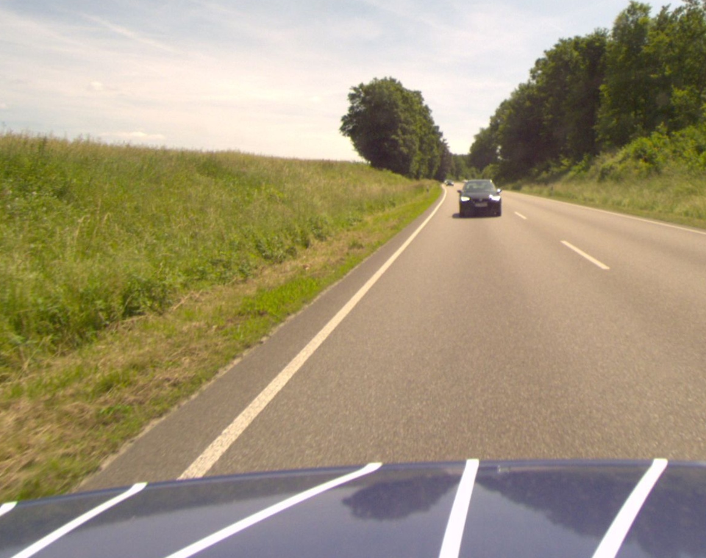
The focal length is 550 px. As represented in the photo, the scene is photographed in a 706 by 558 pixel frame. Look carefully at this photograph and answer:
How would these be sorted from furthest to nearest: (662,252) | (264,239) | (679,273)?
(264,239)
(662,252)
(679,273)

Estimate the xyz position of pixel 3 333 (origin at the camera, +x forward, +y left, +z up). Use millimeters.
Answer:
(6188, 3120, -434)

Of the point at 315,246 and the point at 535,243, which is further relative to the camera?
the point at 315,246

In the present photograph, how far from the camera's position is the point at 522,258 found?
11.0 metres

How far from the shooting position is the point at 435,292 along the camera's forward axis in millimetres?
8386

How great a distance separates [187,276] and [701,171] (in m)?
25.2

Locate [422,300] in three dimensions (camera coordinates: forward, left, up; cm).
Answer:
(787, -103, -30)

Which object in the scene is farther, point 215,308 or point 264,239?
point 264,239

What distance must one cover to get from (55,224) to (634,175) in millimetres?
34397

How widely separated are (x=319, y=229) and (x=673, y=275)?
33.1ft

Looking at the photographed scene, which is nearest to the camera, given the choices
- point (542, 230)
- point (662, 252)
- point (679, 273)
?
point (679, 273)

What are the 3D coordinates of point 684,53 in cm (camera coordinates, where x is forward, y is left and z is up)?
(4814, -3358, 2245)

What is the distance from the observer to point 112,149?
19.9 m

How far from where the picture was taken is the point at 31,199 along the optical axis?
12.8 m

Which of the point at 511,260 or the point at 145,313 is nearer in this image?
the point at 145,313

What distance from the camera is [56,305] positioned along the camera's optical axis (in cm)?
677

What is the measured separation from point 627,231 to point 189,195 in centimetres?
1209

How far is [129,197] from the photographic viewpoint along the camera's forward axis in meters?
15.3

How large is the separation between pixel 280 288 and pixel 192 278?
1.30 metres

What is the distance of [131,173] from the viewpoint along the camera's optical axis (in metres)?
16.8

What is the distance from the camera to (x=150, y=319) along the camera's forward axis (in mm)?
7754

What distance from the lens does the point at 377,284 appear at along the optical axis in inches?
369

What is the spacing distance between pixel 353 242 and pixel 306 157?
31.7 m
